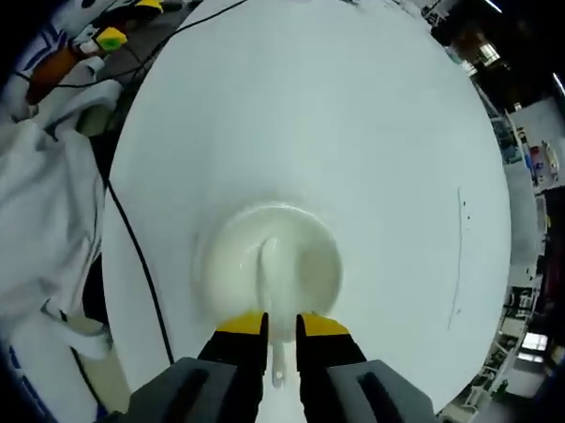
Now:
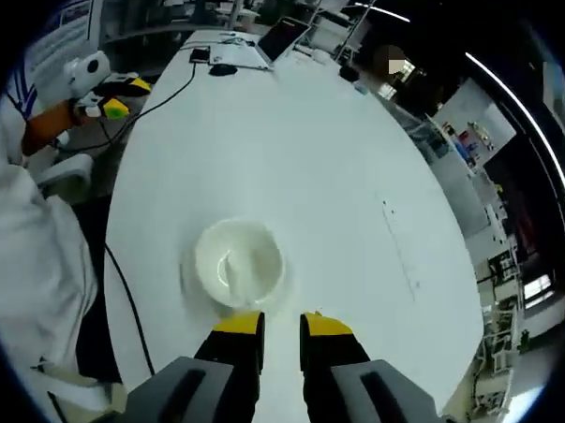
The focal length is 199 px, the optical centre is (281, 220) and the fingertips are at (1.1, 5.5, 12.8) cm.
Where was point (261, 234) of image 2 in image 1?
[317, 231]
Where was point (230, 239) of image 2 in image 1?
[274, 229]
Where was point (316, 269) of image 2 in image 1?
[372, 275]
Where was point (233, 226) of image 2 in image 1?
[281, 216]
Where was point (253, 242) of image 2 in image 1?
[304, 240]
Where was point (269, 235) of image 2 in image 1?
[327, 234]
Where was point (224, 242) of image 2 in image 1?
[263, 230]
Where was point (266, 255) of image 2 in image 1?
[320, 262]
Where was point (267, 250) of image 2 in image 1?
[322, 255]
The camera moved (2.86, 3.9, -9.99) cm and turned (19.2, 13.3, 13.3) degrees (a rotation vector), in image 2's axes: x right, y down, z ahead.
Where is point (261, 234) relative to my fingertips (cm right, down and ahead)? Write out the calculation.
Match in image 1: (317, 231)
Lens distortion: small
With the camera's turn undone = (317, 231) rotated by (-19.2, -13.3, -13.3) degrees = (281, 297)
Shift in y = 297 − 234 = 63 px
Pixels from centre = 297 − 220 = 77 px
Depth = (focal length × move down − pixels from centre × move ahead) ÷ shift = (199 × 3.9 − 77 × (-9.99)) ÷ 63 = (776.1 − (-769.23)) ÷ 63 = 1545.33 ÷ 63 = 24.5 cm
Right of the camera = (x − centre x) × depth ÷ focal length = (261 − 281) × 24.5 ÷ 199 = -2.5 cm
Down from the camera = (y − centre y) × depth ÷ focal length = (234 − 220) × 24.5 ÷ 199 = 1.7 cm
From the fingertips = (right, down, depth) − fingertips = (-2.5, 1.7, 24.5) − (1.1, 5.5, 12.8) = (-3.6, -3.8, 11.7) cm
Between the fingers? no
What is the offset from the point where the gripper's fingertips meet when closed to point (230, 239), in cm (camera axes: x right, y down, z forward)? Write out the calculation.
Match in image 1: (274, 229)
Lens distortion: small
With the camera's turn undone = (274, 229) rotated by (-19.2, -13.3, -13.3) degrees = (235, 308)
Shift in y = 308 − 239 = 69 px
Pixels from centre = 308 − 220 = 88 px
Depth = (focal length × move down − pixels from centre × move ahead) ÷ shift = (199 × 3.9 − 88 × (-9.99)) ÷ 69 = (776.1 − (-879.12)) ÷ 69 = 1655.22 ÷ 69 = 24.0 cm
Right of the camera ≈ -6.4 cm
Down from the camera ≈ 2.3 cm
From the fingertips = (right, down, depth) − fingertips = (-6.4, 2.3, 24.0) − (1.1, 5.5, 12.8) = (-7.5, -3.2, 11.2) cm
Between the fingers? no
